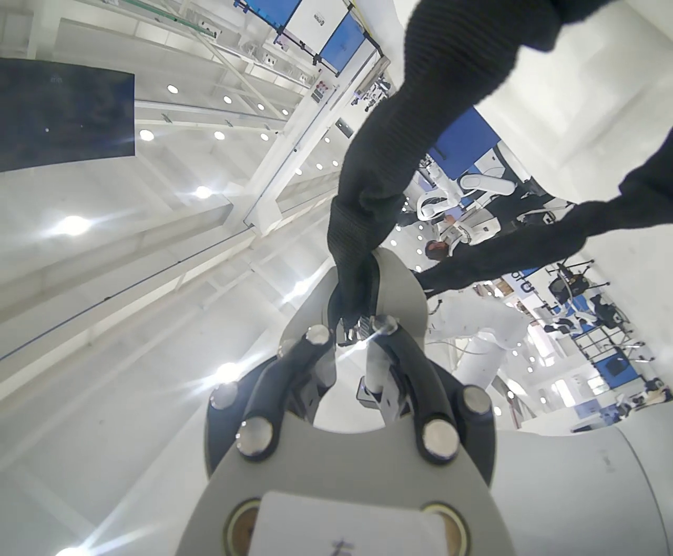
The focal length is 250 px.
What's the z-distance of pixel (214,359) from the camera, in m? 4.364
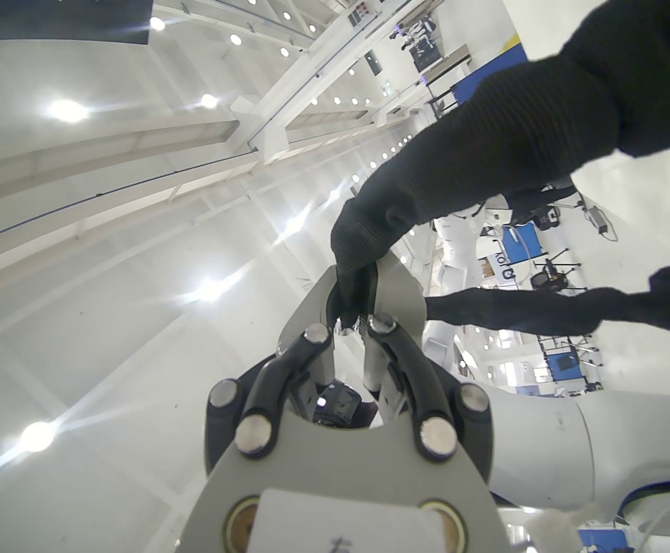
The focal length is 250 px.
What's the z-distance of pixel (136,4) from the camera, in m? 2.475
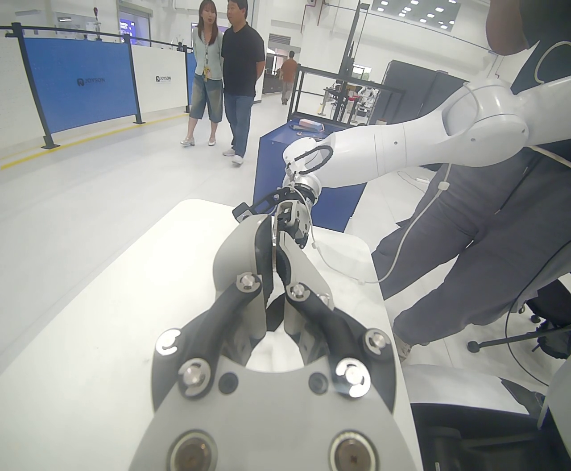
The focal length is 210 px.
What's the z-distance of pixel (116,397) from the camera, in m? 0.266
